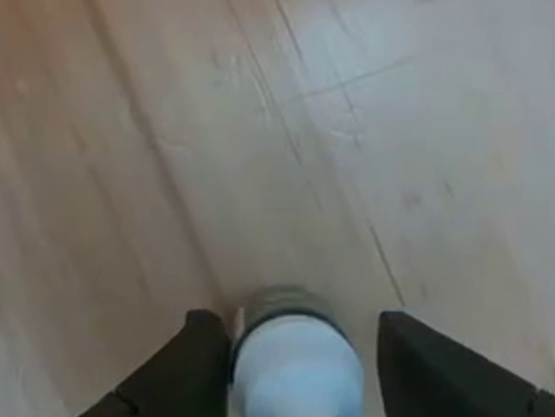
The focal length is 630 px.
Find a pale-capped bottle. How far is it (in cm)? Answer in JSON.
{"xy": [292, 387], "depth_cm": 8.5}
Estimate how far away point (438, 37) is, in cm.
11.0
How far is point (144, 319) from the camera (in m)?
0.11
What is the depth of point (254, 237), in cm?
11.2
